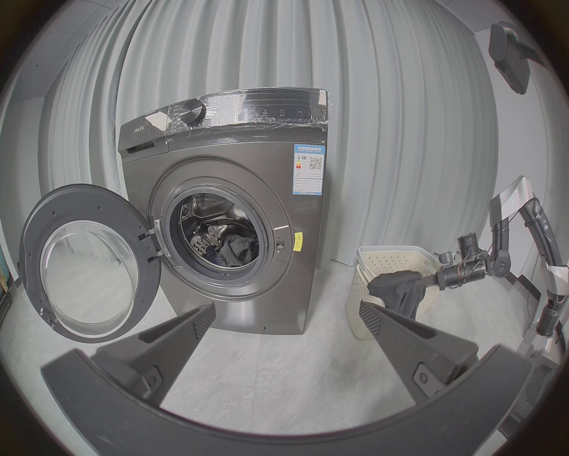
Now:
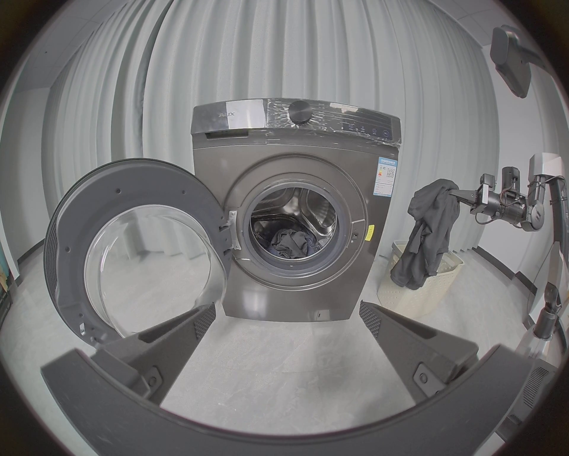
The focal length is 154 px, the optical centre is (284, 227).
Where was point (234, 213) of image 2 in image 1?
[157, 221]
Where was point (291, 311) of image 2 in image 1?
[235, 321]
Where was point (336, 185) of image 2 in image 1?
[245, 187]
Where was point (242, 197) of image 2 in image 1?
[160, 205]
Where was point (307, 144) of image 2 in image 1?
[204, 145]
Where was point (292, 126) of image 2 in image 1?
[186, 128]
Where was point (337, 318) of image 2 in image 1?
[288, 333]
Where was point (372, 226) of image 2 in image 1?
[299, 234]
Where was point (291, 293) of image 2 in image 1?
[227, 303]
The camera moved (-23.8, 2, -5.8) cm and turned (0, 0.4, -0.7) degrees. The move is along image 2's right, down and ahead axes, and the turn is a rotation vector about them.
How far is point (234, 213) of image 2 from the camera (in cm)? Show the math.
In image 1: (157, 221)
Lens distortion: too large to triangulate
Depth ~ 44.4 cm
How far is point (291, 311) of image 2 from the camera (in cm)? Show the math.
In image 1: (235, 321)
Lens distortion: too large to triangulate
Depth ~ 60.3 cm
